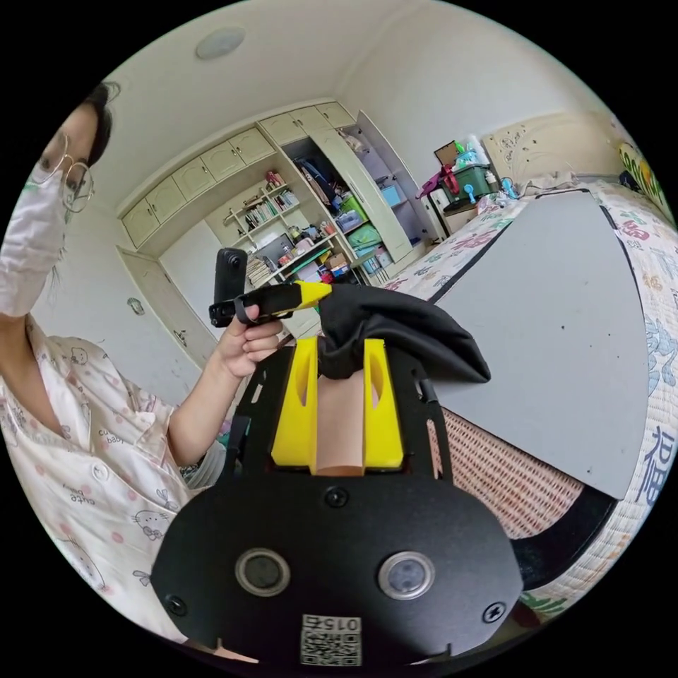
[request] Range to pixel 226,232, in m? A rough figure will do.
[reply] ~2.3 meters
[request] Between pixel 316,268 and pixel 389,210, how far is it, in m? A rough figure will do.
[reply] ~1.4 meters
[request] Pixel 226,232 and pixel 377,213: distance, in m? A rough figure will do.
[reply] ~2.1 meters
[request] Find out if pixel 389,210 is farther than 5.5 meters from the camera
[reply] no
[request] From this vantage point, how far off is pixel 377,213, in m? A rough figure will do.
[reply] ~2.4 meters
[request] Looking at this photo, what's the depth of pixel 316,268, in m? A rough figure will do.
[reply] ~2.7 meters
